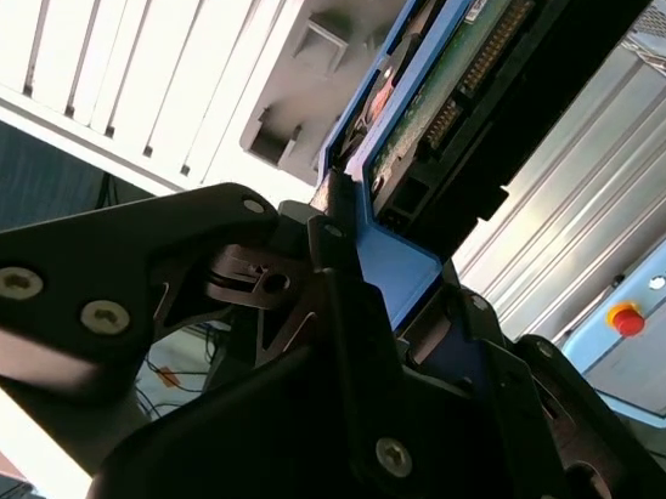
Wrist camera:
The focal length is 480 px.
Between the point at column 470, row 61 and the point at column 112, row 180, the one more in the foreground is the point at column 470, row 61.
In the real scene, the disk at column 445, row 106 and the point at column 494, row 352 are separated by 0.063 m, point to point.
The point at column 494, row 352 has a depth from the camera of 0.099 m.
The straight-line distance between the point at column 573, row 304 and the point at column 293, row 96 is 0.395 m.
